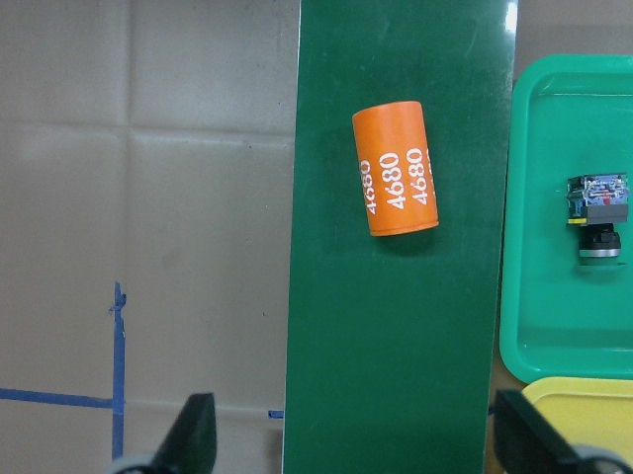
1. need the TCP aimed at the orange cylinder, camera frame up or down? Tell me briefly.
Move up in the image.
2. From the camera, how far is the orange cylinder, in mm? Tell me briefly.
The camera is 291 mm from the orange cylinder.
3. How far does the orange cylinder sit to either side of the jaws, in mm? Tell me briefly.
37 mm to the right.
